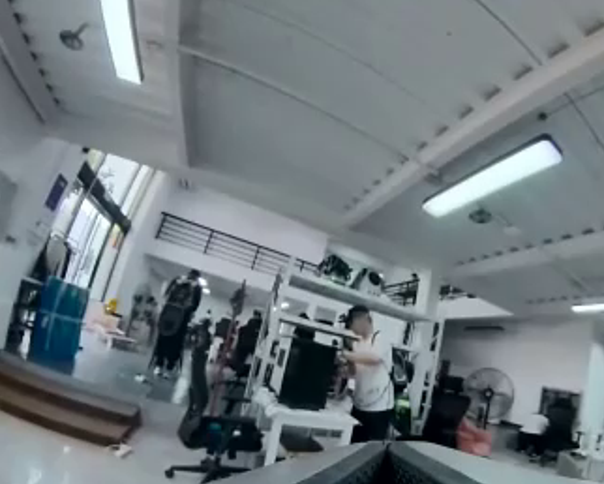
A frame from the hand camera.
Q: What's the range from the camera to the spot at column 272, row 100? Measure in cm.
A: Its depth is about 220.3 cm.
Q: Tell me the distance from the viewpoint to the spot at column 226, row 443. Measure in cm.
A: Its depth is about 156.4 cm.
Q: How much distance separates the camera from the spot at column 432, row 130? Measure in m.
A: Around 1.926 m.
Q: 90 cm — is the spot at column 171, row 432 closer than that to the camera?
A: no
